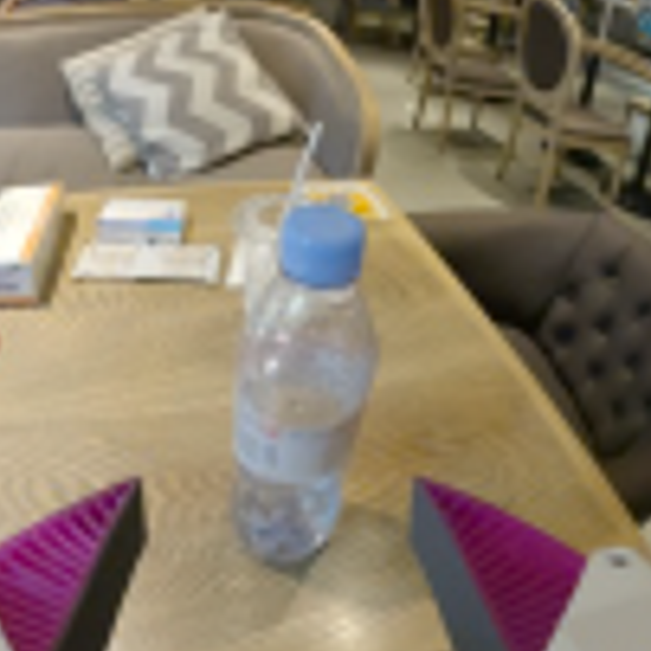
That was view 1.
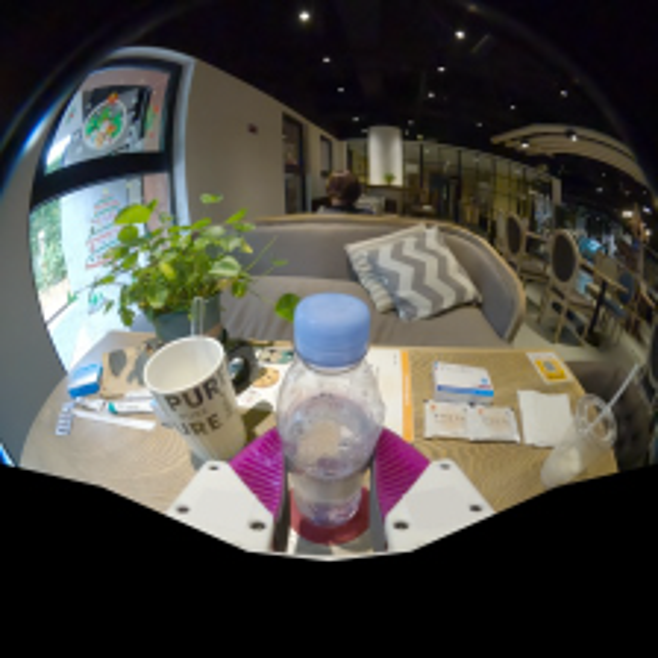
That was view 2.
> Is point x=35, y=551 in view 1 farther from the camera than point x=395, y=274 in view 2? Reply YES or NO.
NO.
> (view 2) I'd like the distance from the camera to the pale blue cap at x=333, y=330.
0.080 metres.
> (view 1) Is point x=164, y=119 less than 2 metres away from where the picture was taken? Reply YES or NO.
YES.
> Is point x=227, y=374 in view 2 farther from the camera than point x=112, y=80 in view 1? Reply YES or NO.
NO.
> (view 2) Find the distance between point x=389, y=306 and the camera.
1.058 metres.
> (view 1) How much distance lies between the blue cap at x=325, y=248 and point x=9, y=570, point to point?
0.155 metres.
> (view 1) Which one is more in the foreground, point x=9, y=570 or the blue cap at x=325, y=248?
Point x=9, y=570.
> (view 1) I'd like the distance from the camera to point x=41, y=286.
0.492 metres.
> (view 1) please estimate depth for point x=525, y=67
2.304 metres.
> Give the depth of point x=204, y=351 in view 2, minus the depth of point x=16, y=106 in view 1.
-1.076 metres.
